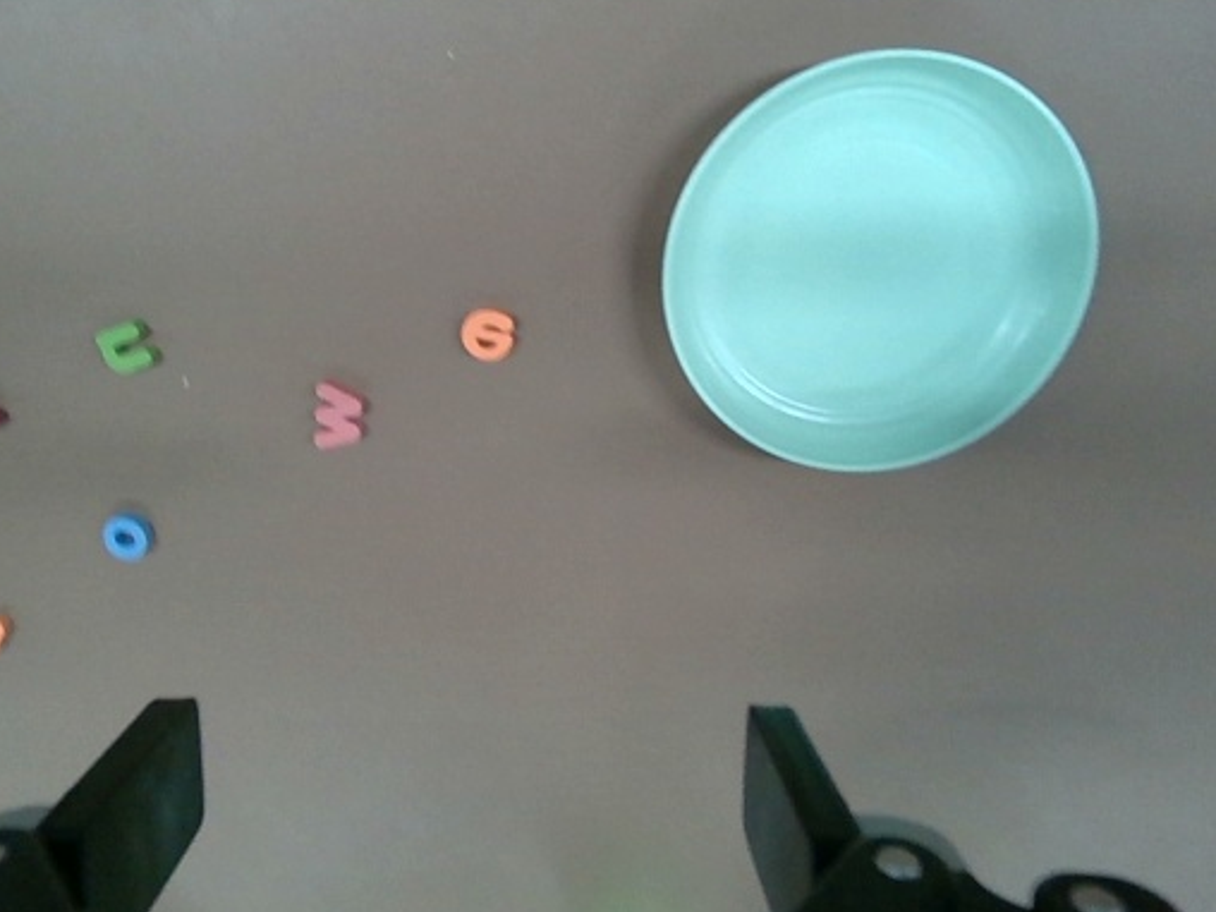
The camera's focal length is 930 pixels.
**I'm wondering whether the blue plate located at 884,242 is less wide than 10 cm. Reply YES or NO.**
NO.

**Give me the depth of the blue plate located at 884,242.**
44.5 cm.

